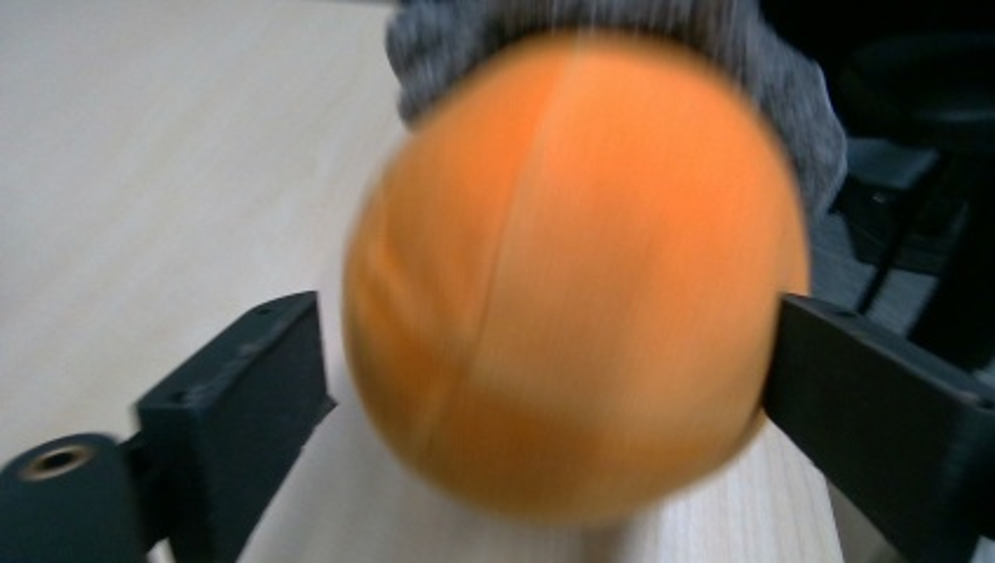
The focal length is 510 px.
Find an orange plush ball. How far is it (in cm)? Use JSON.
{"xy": [578, 252], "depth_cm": 7.6}
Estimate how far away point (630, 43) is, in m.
0.126
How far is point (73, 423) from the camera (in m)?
0.174
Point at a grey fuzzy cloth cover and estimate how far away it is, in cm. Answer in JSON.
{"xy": [447, 34], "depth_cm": 14.4}
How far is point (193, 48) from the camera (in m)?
0.356
